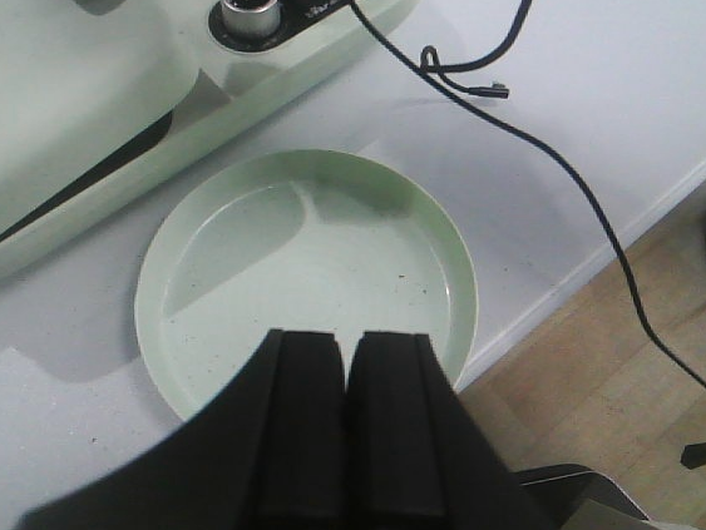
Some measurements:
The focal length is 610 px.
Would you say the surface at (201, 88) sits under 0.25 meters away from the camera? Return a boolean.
false
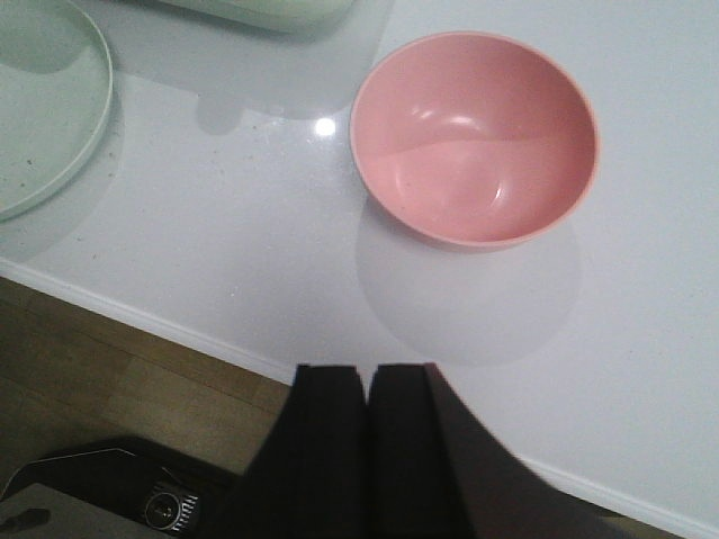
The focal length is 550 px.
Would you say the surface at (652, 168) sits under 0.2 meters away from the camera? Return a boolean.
false
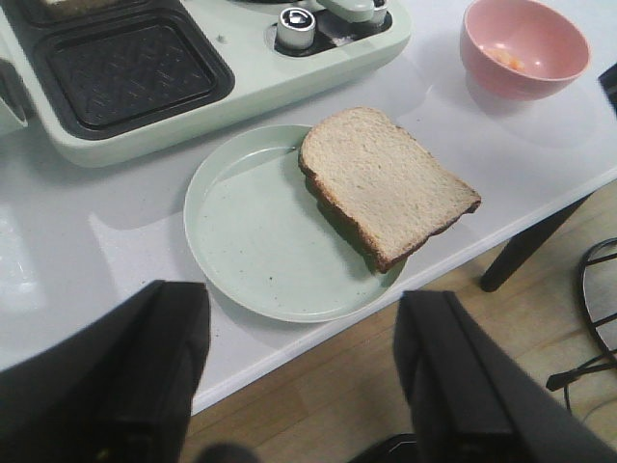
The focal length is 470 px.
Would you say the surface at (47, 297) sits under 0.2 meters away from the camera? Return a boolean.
false
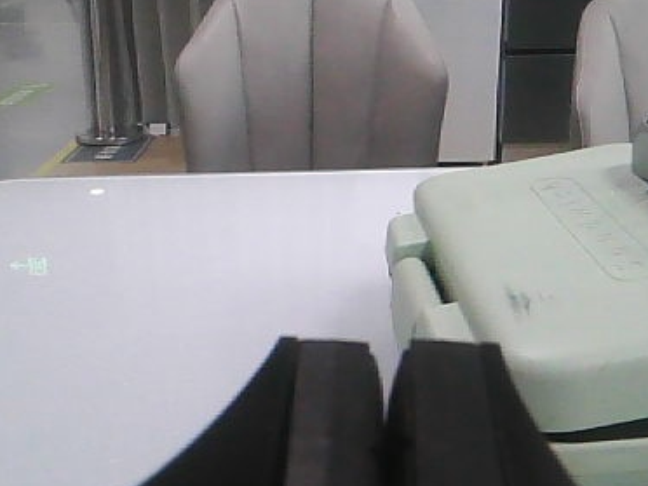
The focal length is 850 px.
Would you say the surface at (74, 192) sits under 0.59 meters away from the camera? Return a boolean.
false
